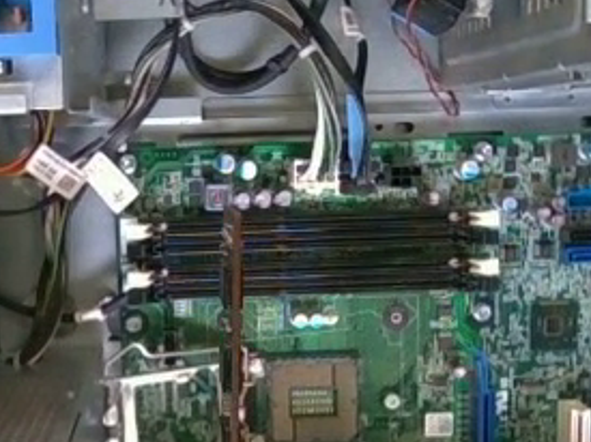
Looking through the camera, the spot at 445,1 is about thirty-three centimetres away.
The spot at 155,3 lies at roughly thirty-two centimetres from the camera.
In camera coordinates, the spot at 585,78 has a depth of twenty-nine centimetres.
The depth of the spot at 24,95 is twenty-two centimetres.
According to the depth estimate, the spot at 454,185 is thirty-nine centimetres from the camera.
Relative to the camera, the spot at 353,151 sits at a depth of thirty-six centimetres.
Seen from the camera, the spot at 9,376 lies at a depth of thirty-four centimetres.
